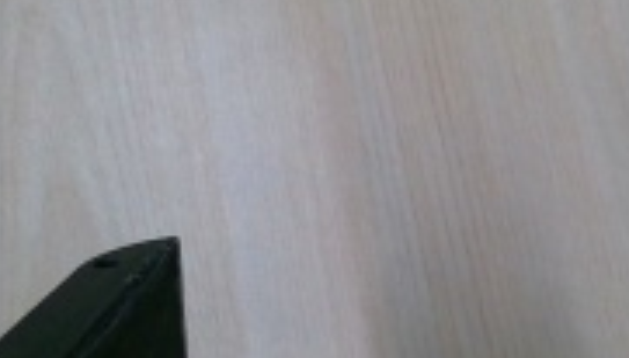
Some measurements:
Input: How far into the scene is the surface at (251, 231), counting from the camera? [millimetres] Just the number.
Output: 165
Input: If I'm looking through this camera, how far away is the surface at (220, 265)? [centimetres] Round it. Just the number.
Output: 16
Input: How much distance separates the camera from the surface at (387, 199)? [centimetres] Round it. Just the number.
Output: 16
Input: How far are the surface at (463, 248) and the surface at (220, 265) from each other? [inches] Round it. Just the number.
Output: 2
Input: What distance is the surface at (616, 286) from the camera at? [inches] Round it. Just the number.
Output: 6
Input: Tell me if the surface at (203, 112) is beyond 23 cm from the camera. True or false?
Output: False
